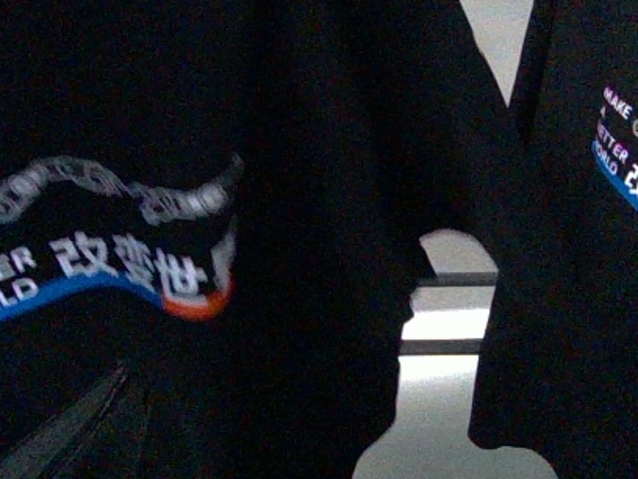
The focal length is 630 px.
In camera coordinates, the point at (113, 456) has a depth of 8.9 cm.
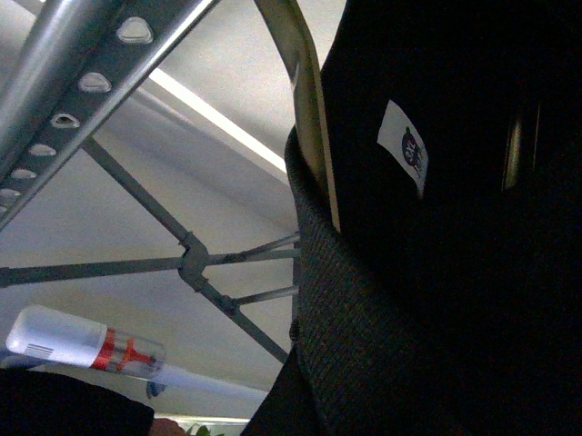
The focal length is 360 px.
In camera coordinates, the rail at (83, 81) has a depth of 21.9 cm.
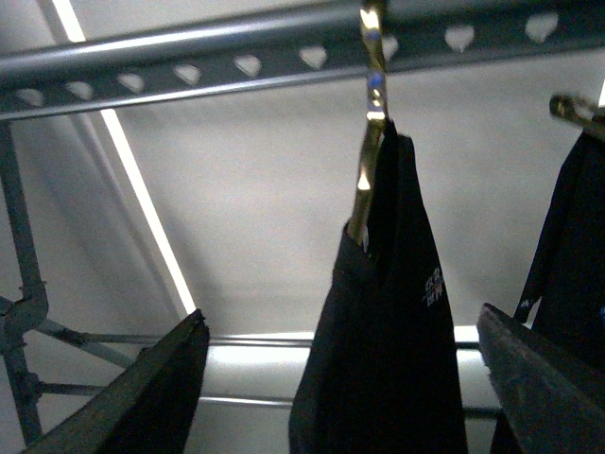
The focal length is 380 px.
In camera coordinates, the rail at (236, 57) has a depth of 30.0 cm.
